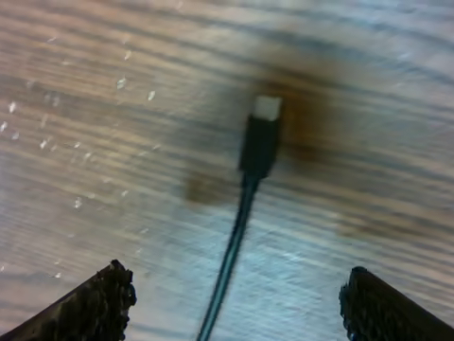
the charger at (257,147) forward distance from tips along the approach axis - 3 centimeters.
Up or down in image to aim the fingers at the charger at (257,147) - Up.
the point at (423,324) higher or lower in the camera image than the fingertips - Lower.
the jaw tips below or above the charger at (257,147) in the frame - Below.
